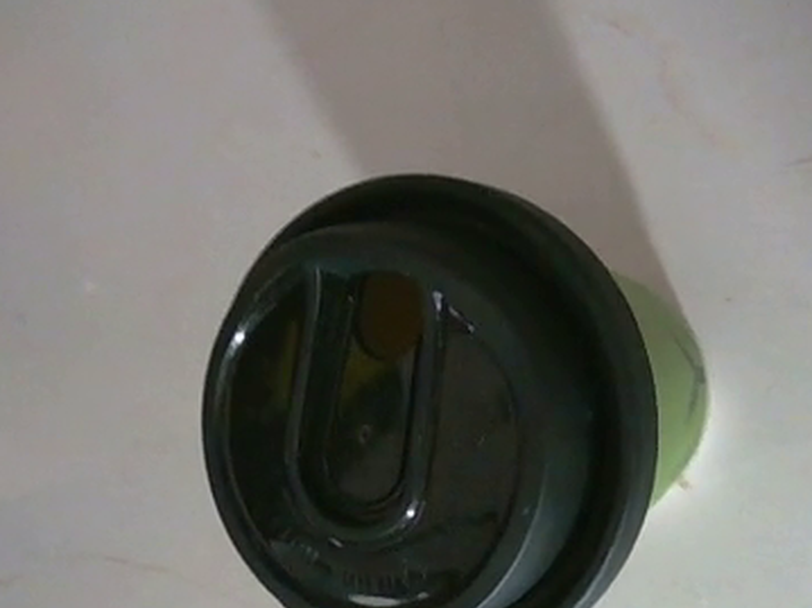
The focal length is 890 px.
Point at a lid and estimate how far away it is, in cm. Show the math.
Pixel: (426, 455)
Edge pixels: (232, 301), (632, 548)
Size in the image = √((632 - 232)² + (548 - 301)²) = 470 px
Actual size ≈ 8.0 cm
Distance from the camera = focal length × actual size / size in the image = 890 × 8.0 / 470 = 15.1 cm
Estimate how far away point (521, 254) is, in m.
0.14
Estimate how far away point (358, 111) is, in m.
0.28
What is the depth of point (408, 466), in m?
0.14
